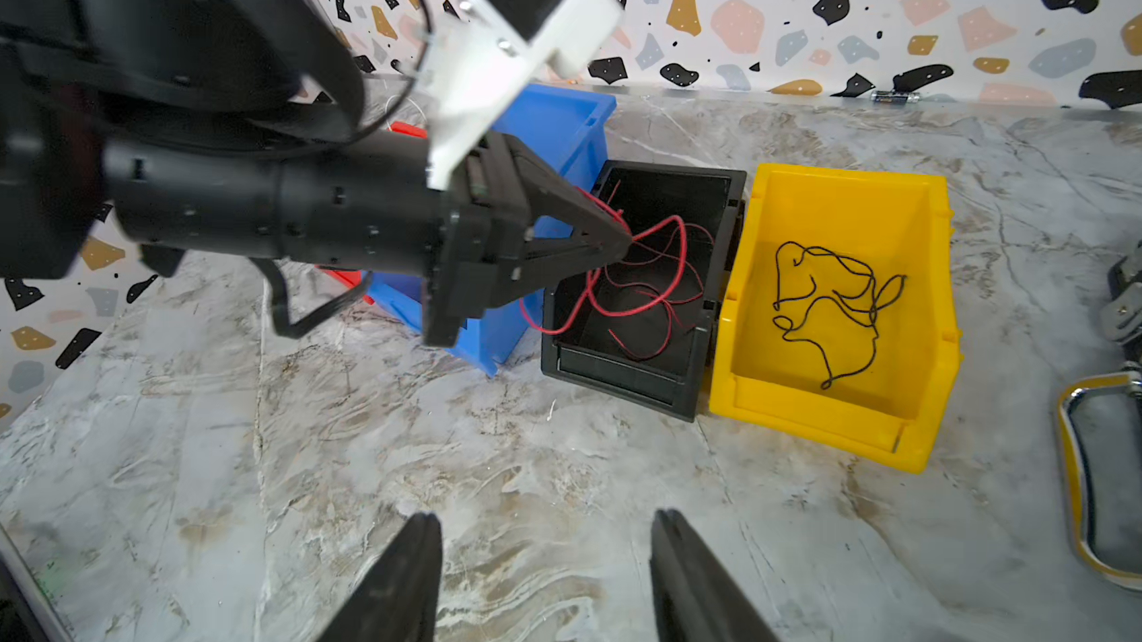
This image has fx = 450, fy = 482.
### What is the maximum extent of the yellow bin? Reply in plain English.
Roughly 18.5 centimetres at its longest.

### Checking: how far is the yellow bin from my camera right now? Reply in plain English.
The yellow bin sits about 34.2 centimetres away.

